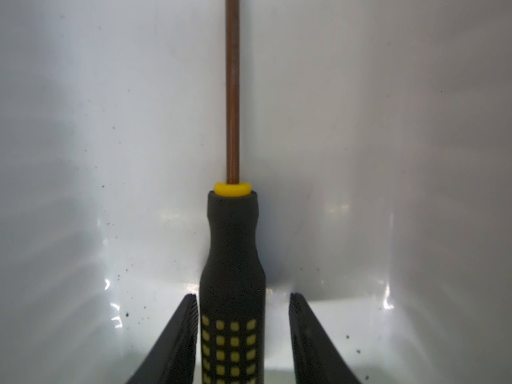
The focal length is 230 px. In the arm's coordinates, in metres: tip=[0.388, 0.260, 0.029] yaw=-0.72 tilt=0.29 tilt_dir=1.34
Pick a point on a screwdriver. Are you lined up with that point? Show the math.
Screwdriver: at (232, 281)
Where the gripper would land: (247, 306)
Offset right in the image ≈ -0.006 m
Offset up in the image ≈ 0.012 m
Image right, in the arm's axes = (cos(yaw), sin(yaw)) = (cos(-0.72), sin(-0.72)) = (0.752, -0.659)
Image up, in the arm's axes = (-sin(yaw), cos(yaw)) = (0.659, 0.752)
Move = offset right × image right + offset up × image up = -0.006 × (0.752, -0.659) + 0.012 × (0.659, 0.752) = (0.003, 0.013) m
Goal = tip + move = (0.388, 0.260) + (0.003, 0.013) = (0.391, 0.273) m
Length of the move = √(0.003² + 0.013²) = 0.013 m
Lined up (within 0.02 m)? 0.013 < 0.02, so yes
